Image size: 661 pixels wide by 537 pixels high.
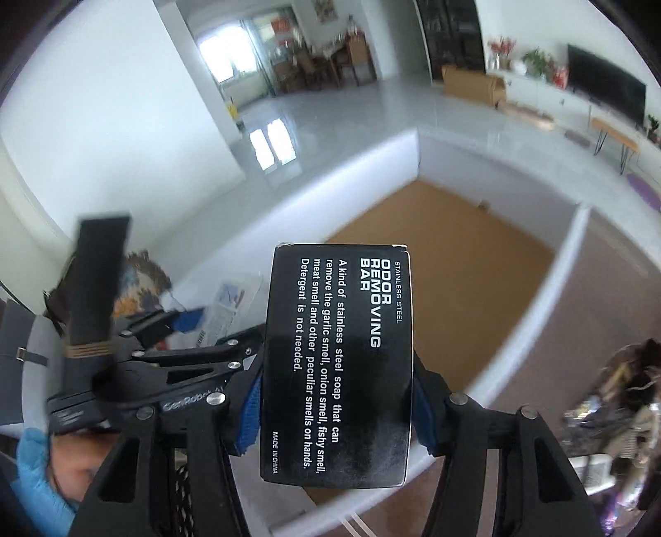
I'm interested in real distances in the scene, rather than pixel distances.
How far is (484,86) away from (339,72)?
2.734m

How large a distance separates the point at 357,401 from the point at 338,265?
5.7cm

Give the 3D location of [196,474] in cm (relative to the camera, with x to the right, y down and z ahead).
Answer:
(-3.5, 4.9, 4.3)

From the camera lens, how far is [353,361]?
0.095 meters

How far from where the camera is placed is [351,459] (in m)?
0.082

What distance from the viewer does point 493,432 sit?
0.061m

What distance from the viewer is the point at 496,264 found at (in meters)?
0.282

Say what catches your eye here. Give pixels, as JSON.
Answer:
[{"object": "dark table", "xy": [578, 314]}]

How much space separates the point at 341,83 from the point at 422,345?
16.083 feet

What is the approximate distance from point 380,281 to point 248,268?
0.247 metres

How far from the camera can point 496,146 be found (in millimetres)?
1517

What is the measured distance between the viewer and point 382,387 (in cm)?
9.1

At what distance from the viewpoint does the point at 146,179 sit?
5.659 feet

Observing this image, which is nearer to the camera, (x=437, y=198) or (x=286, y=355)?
(x=286, y=355)

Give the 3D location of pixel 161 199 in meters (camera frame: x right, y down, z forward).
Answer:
(-1.674, -0.776, 1.947)

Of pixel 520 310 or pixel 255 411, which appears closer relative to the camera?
pixel 255 411

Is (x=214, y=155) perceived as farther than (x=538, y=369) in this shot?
Yes

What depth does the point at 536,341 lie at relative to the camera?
216mm
